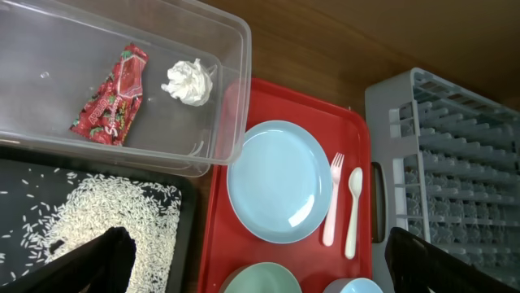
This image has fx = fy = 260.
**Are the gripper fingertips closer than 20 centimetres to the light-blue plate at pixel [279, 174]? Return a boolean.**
false

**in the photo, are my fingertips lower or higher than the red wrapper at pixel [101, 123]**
The fingertips are lower in the photo.

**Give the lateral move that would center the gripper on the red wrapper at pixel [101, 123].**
To line the gripper up with the red wrapper at pixel [101, 123], it needs to move 18.6 centimetres left.

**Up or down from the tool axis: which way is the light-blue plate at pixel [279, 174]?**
To aim directly at the light-blue plate at pixel [279, 174], the end effector must shift, in its own frame, down.

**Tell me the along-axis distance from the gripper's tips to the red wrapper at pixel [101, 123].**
The remaining forward travel before the fingers are even with the red wrapper at pixel [101, 123] is 21.7 centimetres.

